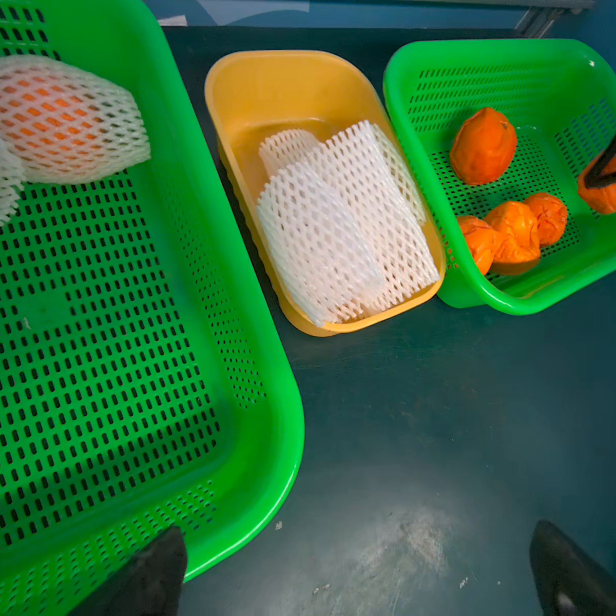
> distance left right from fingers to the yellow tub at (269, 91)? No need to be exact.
Left by 8 centimeters.
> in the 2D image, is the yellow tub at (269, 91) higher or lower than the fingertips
Higher.
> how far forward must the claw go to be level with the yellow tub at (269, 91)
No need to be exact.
Approximately 32 centimeters.
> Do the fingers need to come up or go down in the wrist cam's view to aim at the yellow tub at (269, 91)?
Up.
